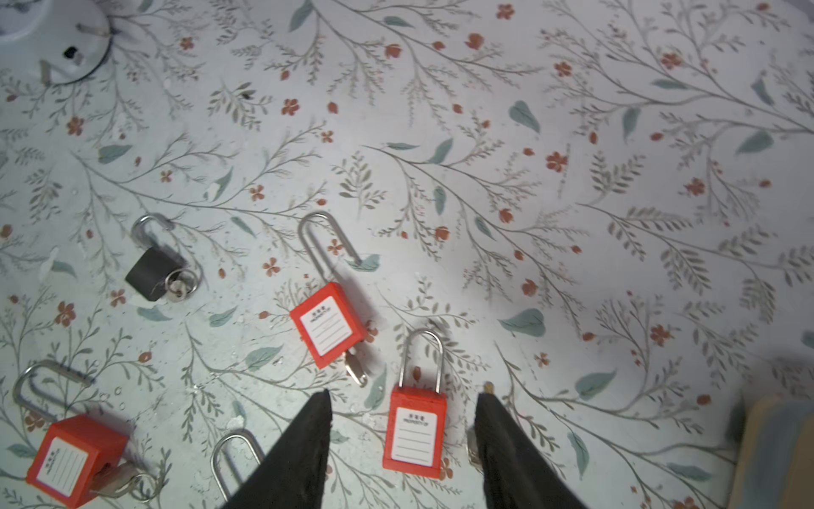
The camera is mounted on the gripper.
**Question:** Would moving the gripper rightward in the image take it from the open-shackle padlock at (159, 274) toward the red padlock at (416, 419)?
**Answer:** yes

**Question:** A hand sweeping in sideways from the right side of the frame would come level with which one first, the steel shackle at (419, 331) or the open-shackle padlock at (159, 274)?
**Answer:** the steel shackle

